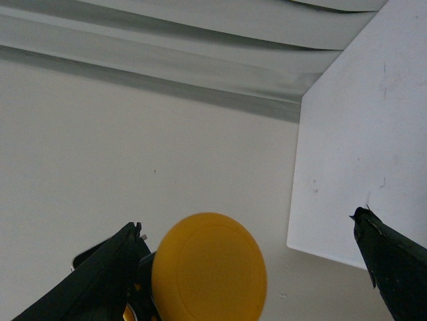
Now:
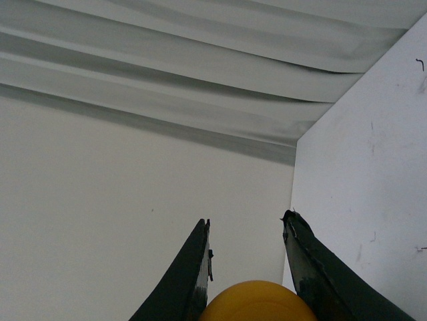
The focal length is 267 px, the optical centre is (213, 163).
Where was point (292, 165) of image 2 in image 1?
[297, 122]
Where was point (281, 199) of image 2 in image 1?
[285, 157]
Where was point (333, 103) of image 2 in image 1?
[341, 50]
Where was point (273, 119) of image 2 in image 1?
[277, 72]
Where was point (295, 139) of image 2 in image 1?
[300, 95]
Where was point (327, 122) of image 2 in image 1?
[334, 71]
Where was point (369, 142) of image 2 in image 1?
[381, 86]
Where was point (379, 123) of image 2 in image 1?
[394, 63]
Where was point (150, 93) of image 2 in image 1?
[147, 47]
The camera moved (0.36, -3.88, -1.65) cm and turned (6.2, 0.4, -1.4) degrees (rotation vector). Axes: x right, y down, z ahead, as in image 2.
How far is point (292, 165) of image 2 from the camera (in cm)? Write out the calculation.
In image 1: (297, 122)
Lens distortion: small
With the camera's turn undone = (297, 122) rotated by (-6.2, -0.4, 1.4) degrees = (295, 153)
Shift in y = 153 - 165 = -12 px
Pixels from centre = 153 - 163 = -10 px
Depth = (focal length × move down - pixels from centre × move ahead) / shift = (267 × (-3.88) - (-10) × (-1.65)) / (-12) = (-1035.96 - 16.5) / (-12) = -1052.46 / (-12) = 87.7 cm
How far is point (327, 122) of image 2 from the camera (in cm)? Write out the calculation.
In image 1: (334, 71)
Lens distortion: small
With the camera's turn undone = (334, 71) rotated by (-6.2, -0.4, 1.4) degrees = (330, 105)
Shift in y = 105 - 122 = -17 px
Pixels from centre = 105 - 163 = -58 px
Depth = (focal length × move down - pixels from centre × move ahead) / shift = (267 × (-3.88) - (-58) × (-1.65)) / (-17) = (-1035.96 - 95.7) / (-17) = -1131.66 / (-17) = 66.6 cm
